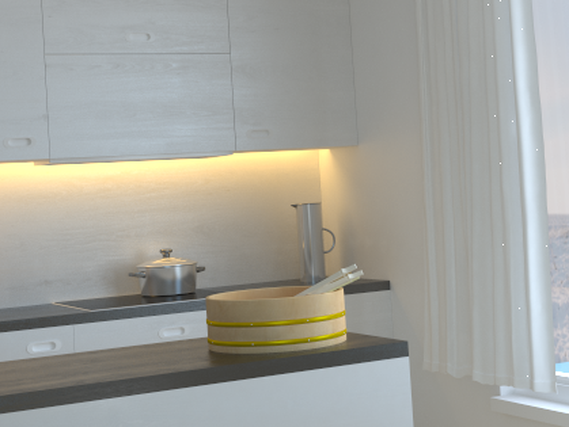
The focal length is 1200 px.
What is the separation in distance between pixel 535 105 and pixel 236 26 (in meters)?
1.50

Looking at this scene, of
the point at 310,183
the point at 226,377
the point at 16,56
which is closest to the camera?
the point at 226,377

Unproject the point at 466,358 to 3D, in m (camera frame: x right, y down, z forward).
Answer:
(0.69, 0.55, 4.57)

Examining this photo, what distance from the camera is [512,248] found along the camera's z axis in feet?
13.9

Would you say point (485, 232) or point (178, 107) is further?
point (178, 107)

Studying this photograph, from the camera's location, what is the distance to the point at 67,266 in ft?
17.1

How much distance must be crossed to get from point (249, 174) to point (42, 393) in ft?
9.62

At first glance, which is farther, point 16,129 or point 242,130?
point 242,130

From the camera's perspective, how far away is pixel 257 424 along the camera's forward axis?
9.72 feet

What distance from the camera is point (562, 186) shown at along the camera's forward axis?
168 inches

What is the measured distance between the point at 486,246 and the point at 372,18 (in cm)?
132

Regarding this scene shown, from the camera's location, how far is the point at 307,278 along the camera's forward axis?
5.45 m

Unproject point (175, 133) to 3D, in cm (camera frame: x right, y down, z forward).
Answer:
(-45, -34, 501)

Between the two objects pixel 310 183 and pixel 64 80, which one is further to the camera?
pixel 310 183

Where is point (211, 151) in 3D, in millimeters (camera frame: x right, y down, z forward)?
(-309, -265, 5078)

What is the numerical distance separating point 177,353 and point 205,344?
151mm

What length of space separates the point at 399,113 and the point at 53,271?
1620 mm

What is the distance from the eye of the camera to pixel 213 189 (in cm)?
550

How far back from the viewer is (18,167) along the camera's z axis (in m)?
5.11

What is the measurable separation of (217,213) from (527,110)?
1.79 m

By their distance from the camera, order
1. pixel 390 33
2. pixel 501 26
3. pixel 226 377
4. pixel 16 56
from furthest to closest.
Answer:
pixel 390 33
pixel 16 56
pixel 501 26
pixel 226 377

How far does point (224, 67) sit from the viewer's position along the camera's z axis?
5.11 m

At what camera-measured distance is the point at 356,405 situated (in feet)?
10.1
